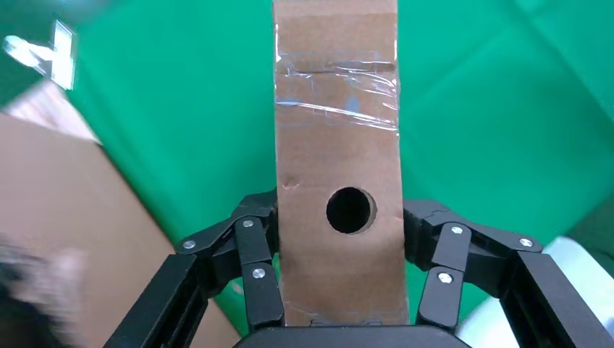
### Would you say pixel (x=591, y=115) or the box at (x=337, y=145) is farther from the camera? Use a full sentence.
Of the two, pixel (x=591, y=115) and the box at (x=337, y=145), the farther is pixel (x=591, y=115).

### How far away does pixel (x=557, y=54) sit from the point where this was shot? Use a full sentence.
Looking through the camera, pixel (x=557, y=54) is about 17.1 inches away.

### Which is the more faraway one, pixel (x=374, y=116) or pixel (x=598, y=85)? Use a full sentence.
Between pixel (x=374, y=116) and pixel (x=598, y=85), the object deeper in the scene is pixel (x=598, y=85).

### Find the distance between pixel (x=302, y=278) and the camera. Use a full sentence.
From where the picture was taken, pixel (x=302, y=278) is about 5.3 inches away.

### Report the depth value at pixel (x=311, y=71). Use a full sentence.
The distance between the lens and pixel (x=311, y=71) is 5.4 inches.

### How far is pixel (x=324, y=148) from where the picture was taken? Use a full sentence.
The range from the camera to pixel (x=324, y=148) is 5.3 inches.

### Estimate the distance that separates the box at (x=337, y=145) and pixel (x=598, y=85). Use a full sentence.
The distance from the box at (x=337, y=145) to pixel (x=598, y=85) is 20.0 inches.

